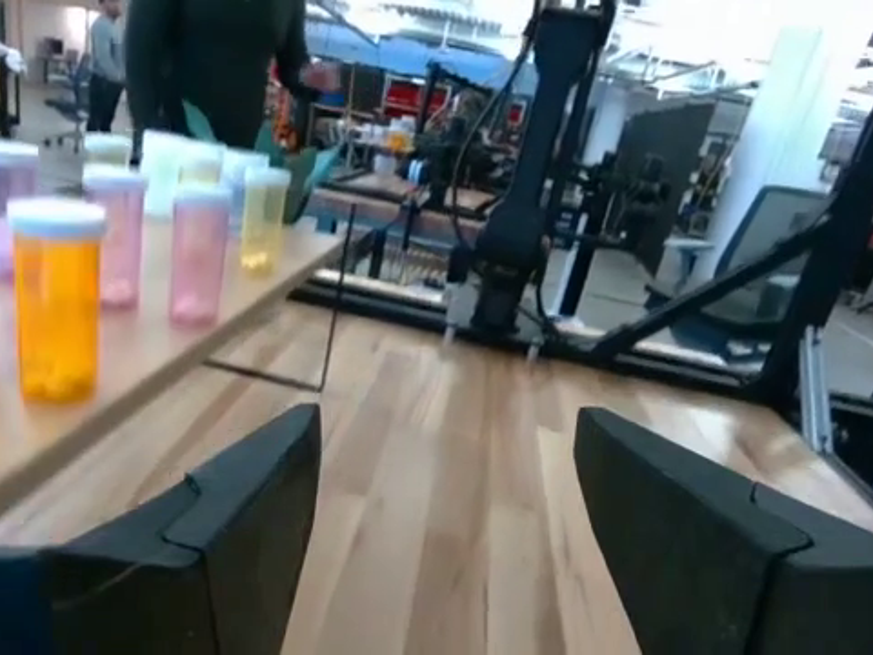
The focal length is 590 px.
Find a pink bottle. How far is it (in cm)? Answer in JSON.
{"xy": [113, 182], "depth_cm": 24.5}
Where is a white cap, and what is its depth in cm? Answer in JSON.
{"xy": [64, 219], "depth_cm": 16.8}
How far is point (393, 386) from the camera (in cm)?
59.4
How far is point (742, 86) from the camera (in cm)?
379.6
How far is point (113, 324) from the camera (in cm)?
24.7
